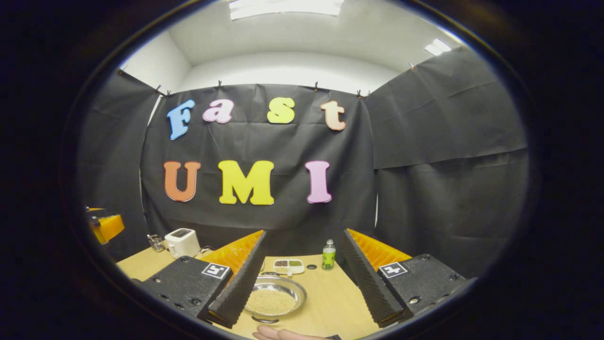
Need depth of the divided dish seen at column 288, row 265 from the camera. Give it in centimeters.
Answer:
68.6 centimeters
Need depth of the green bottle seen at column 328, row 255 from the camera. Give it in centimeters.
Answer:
63.3 centimeters
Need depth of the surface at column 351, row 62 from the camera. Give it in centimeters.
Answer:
127.8 centimeters
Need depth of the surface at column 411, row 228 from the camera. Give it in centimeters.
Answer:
68.7 centimeters
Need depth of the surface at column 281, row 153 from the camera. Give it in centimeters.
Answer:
102.0 centimeters
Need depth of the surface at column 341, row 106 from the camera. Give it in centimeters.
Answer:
113.7 centimeters
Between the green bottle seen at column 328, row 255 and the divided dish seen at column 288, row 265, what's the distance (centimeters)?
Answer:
23.9 centimeters
